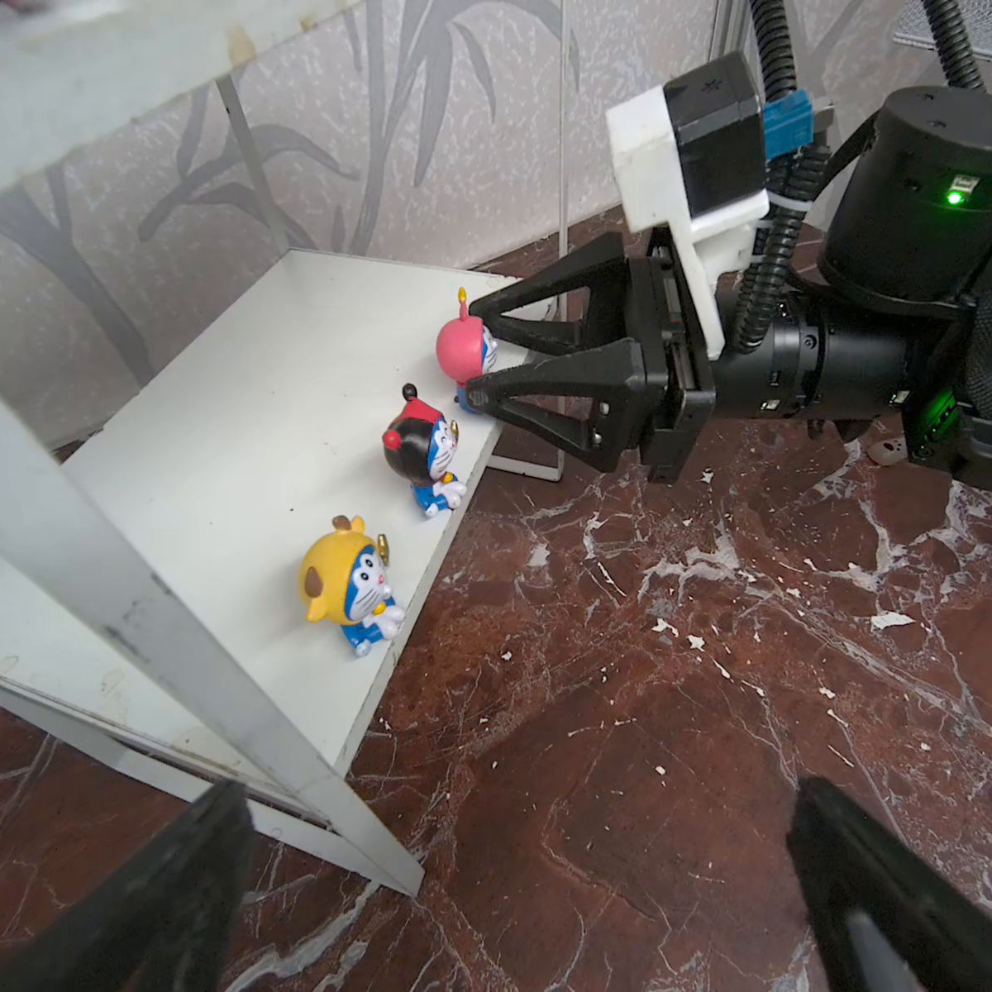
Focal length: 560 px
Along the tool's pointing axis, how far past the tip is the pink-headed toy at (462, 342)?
0.19 m
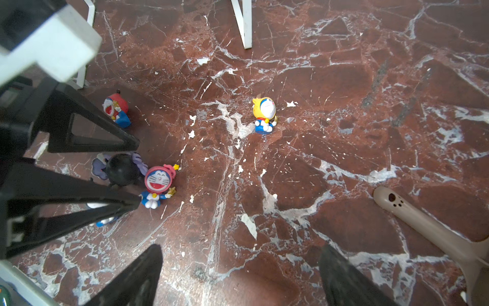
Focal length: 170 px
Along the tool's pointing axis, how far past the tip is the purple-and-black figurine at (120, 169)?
0.11 m
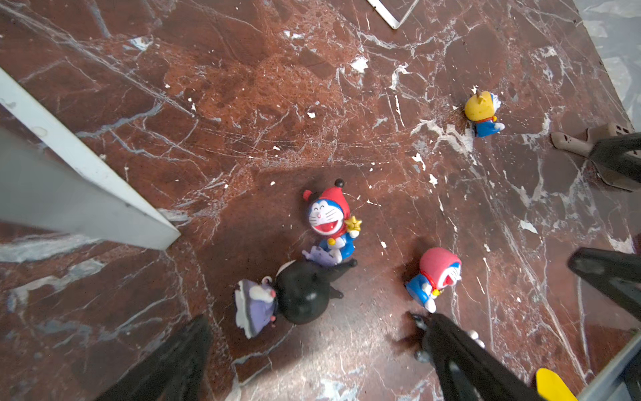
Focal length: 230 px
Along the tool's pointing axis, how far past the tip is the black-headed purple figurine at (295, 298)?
0.02 m
